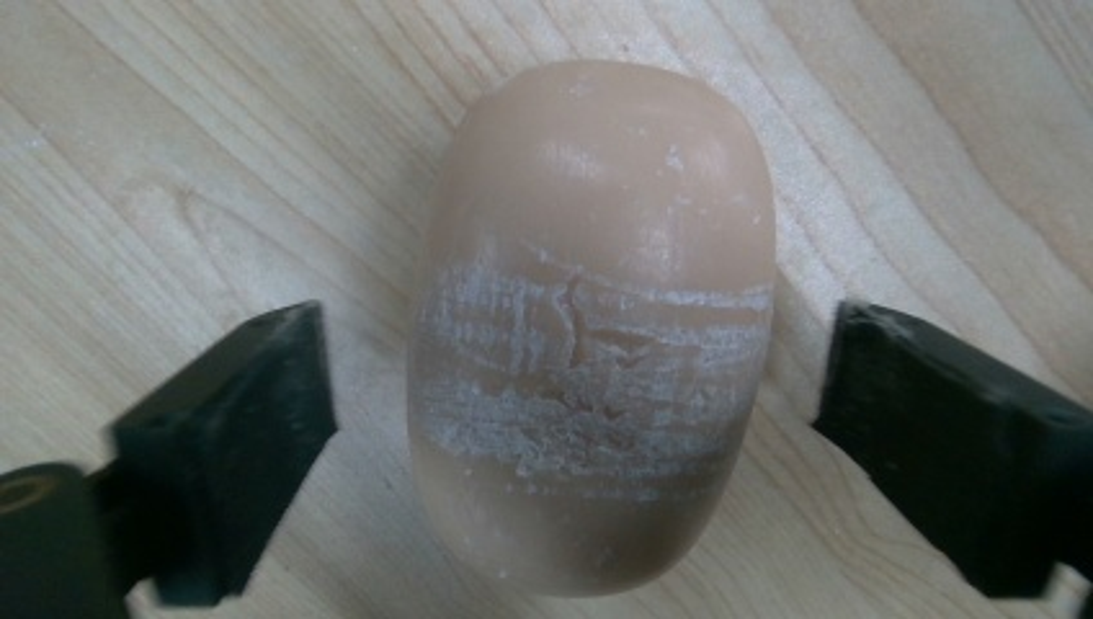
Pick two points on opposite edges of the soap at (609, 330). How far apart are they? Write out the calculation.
Actual size ≈ 5.1 cm
Edge pixels: (416, 308), (764, 349)
Apparent size = √((764 - 416)² + (349 - 308)²) = 350 px
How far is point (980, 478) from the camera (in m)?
0.065
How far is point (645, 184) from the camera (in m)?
0.072
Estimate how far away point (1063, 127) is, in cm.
9.8
